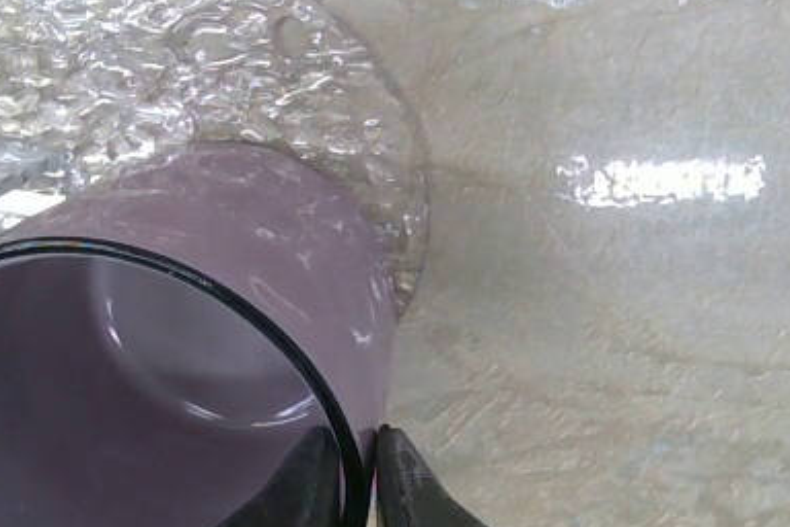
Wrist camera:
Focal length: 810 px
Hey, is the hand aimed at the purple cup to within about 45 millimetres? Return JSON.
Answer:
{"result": false}
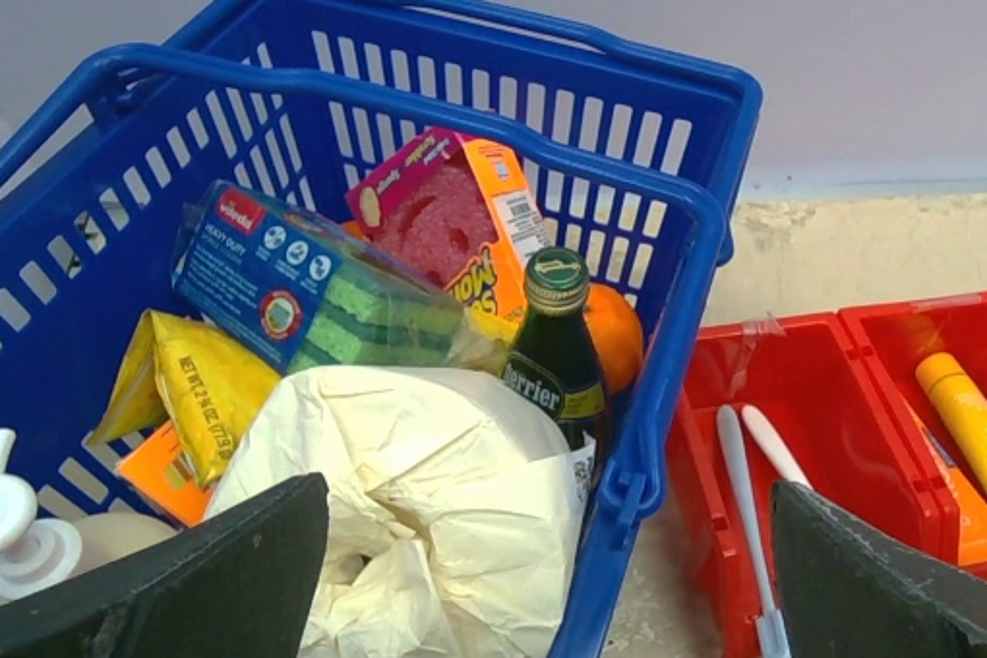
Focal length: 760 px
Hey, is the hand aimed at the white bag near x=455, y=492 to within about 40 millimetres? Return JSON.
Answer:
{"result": false}
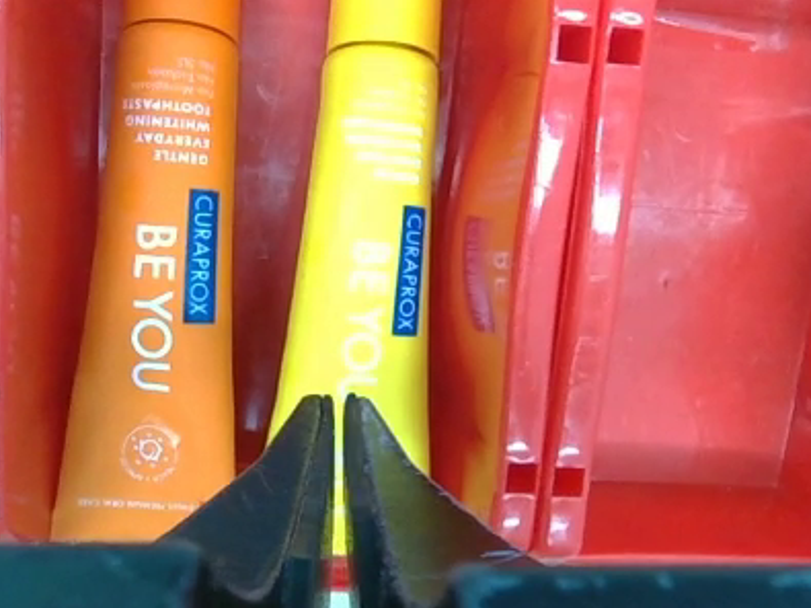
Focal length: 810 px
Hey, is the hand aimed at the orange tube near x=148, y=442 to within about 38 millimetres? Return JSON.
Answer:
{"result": false}
